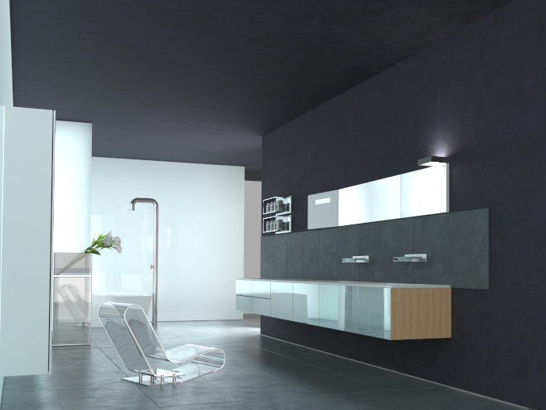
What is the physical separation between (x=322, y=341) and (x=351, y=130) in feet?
10.4

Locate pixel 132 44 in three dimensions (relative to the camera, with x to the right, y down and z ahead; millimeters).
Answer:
(-1580, -1815, 8217)

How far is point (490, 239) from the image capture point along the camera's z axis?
6.76m

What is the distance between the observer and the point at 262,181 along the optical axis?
44.3 ft

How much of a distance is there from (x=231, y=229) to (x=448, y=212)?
10.3 metres

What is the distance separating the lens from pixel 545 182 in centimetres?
606

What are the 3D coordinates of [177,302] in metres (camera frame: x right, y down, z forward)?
(-2.26, 2.31, 16.67)

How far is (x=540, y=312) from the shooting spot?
19.8 feet

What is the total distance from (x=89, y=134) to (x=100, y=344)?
366cm

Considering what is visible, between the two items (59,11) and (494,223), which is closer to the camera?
(494,223)

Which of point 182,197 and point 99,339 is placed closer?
point 99,339

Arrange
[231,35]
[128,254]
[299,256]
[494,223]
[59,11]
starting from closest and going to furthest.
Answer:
1. [494,223]
2. [59,11]
3. [231,35]
4. [299,256]
5. [128,254]

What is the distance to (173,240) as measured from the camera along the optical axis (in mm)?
16786

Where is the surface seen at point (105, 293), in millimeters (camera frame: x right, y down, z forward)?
(-3554, 1891, 15097)

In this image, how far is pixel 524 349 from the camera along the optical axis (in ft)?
20.3

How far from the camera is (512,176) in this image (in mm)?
6496

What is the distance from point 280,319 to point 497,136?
6468 millimetres

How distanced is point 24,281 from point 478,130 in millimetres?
4496

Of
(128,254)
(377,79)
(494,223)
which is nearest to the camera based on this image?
(494,223)

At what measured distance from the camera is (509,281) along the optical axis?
21.1ft

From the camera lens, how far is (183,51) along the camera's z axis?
27.8ft

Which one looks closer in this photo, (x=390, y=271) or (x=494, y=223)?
(x=494, y=223)

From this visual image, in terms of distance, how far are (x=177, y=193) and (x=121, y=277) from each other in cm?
238
